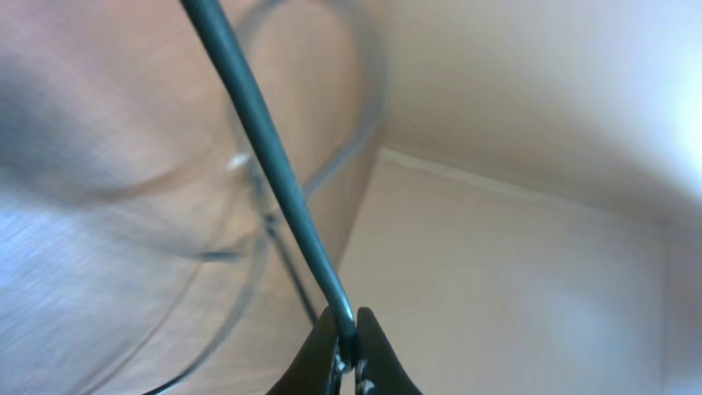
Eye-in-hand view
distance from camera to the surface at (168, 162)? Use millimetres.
162 millimetres or so.
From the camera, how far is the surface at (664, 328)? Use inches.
About 26.5 inches from the camera.
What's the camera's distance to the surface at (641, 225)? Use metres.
That's 0.748 metres.
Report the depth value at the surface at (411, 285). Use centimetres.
Roughly 73.3 centimetres from the viewpoint.
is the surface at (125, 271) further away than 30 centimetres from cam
nope
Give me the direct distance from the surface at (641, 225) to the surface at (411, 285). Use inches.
Estimated: 19.9 inches.
